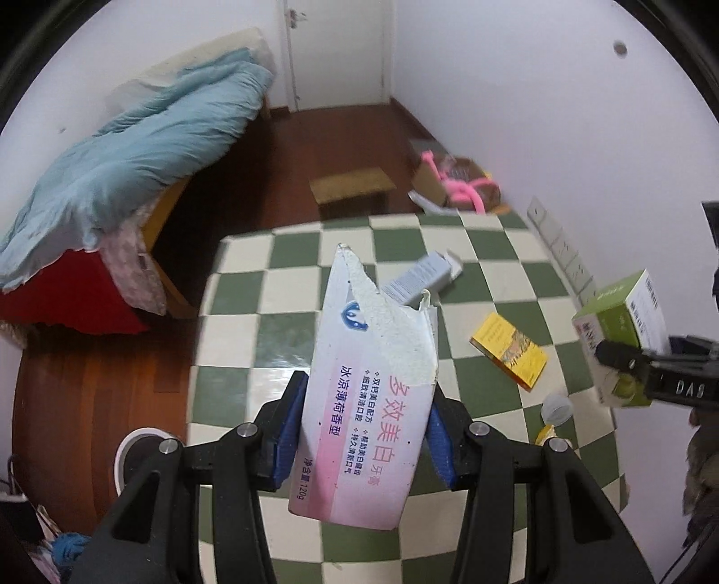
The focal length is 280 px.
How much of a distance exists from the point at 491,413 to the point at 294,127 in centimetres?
220.1

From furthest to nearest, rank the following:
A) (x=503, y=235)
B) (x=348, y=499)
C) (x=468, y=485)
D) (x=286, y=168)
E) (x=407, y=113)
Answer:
(x=407, y=113) → (x=286, y=168) → (x=503, y=235) → (x=348, y=499) → (x=468, y=485)

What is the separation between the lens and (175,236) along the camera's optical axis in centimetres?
107.7

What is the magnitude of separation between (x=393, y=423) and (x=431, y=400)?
0.051ft

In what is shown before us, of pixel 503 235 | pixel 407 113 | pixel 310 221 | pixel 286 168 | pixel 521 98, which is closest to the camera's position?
pixel 503 235

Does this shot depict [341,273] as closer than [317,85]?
Yes

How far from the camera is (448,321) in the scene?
1.116 feet

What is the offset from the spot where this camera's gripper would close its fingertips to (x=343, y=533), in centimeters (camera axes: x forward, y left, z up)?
(7.7, 1.9, -19.7)

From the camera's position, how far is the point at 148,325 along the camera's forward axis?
0.728 meters

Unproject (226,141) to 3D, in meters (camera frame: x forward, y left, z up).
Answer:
(0.823, 0.517, 0.625)

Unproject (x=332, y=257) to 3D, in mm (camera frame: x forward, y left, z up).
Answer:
(399, 43, 70)

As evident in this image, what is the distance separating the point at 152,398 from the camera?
67.9cm

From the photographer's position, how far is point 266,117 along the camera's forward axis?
194.3 cm

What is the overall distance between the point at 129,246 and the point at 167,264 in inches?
22.32

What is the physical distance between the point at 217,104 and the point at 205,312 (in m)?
1.108

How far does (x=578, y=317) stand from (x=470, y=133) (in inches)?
49.30

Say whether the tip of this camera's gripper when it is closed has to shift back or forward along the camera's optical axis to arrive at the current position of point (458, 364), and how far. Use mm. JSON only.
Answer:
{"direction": "forward", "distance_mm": 178}

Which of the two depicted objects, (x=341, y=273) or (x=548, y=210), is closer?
(x=341, y=273)

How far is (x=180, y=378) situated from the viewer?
0.724 m

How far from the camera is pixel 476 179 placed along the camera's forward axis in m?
1.017

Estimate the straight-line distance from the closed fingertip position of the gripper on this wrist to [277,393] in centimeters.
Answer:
19.9

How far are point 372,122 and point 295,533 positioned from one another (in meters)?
2.244

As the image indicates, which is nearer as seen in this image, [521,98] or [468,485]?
[468,485]

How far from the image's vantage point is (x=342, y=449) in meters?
0.088

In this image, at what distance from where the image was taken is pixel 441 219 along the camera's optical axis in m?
0.447

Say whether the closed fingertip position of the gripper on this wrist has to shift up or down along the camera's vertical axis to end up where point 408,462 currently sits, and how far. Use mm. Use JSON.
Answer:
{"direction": "down", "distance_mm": 21}

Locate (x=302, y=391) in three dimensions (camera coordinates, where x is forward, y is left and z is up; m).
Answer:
(0.102, 0.023, -0.034)
